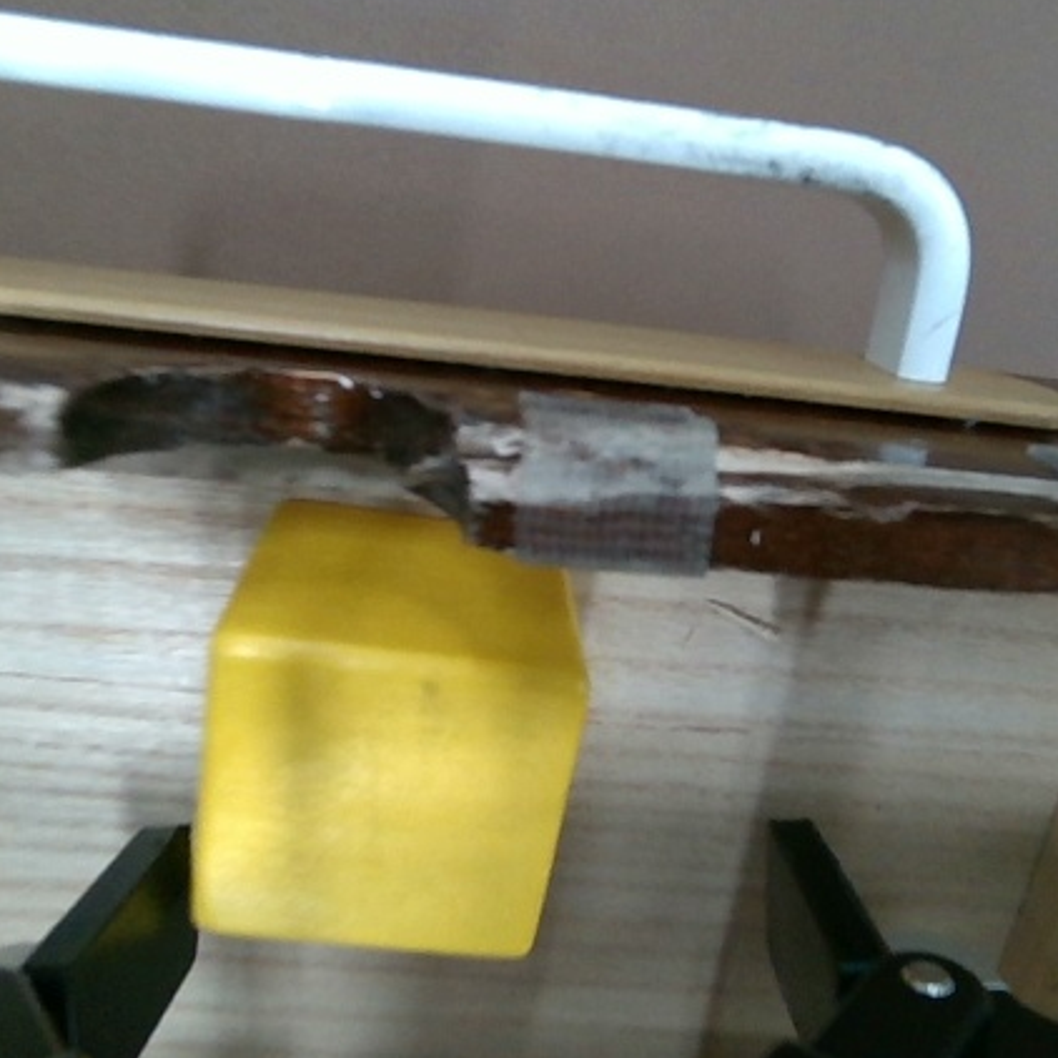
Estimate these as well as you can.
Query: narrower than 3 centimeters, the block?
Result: No.
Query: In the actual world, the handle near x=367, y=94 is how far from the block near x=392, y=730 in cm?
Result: ~8.0 centimeters.
